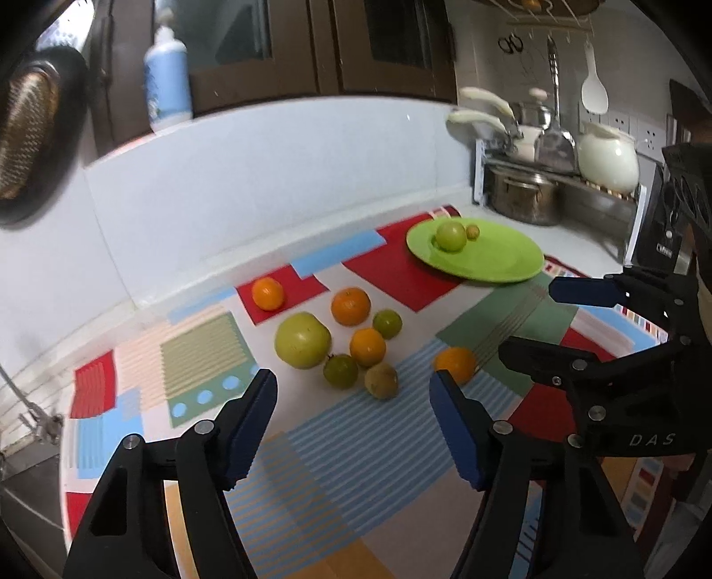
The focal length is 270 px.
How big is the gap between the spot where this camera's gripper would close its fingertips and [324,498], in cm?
10.0

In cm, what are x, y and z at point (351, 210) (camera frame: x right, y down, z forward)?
(-0.4, -15.3, 43.6)

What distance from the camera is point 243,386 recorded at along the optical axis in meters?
0.233

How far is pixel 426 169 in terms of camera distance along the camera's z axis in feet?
1.606

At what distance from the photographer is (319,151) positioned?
35.5 cm

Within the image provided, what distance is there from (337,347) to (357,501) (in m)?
0.150

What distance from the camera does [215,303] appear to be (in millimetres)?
333

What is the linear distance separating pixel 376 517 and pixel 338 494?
31 millimetres

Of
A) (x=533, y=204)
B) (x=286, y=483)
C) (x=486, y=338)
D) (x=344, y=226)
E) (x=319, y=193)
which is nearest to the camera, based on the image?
(x=286, y=483)

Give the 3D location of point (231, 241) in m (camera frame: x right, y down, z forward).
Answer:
(-0.168, -0.084, 0.344)

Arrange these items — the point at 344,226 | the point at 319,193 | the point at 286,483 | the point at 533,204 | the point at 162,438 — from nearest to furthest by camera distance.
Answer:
the point at 286,483, the point at 162,438, the point at 319,193, the point at 344,226, the point at 533,204

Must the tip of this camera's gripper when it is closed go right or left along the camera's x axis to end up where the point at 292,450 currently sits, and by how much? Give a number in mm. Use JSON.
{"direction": "left", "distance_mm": 45}

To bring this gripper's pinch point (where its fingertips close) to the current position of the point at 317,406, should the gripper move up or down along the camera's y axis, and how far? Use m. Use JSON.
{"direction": "down", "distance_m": 0.051}

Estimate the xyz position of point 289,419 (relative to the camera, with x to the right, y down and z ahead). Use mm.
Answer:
(-52, 95, 204)

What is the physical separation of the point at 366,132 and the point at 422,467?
0.446m

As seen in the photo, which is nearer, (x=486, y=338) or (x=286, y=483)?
(x=286, y=483)

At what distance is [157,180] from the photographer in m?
0.244

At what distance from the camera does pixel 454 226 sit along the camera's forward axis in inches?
14.92

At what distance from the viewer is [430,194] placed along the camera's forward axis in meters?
0.517

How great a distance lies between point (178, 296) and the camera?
0.312m

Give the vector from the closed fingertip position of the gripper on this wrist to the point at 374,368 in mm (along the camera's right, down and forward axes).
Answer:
(17, 17, 81)

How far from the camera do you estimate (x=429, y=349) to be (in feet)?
0.827

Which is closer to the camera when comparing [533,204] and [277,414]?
[277,414]

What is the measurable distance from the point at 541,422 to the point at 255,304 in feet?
1.106

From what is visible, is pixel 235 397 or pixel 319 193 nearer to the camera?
pixel 235 397

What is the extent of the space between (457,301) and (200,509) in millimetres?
309

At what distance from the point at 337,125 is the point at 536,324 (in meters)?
0.379
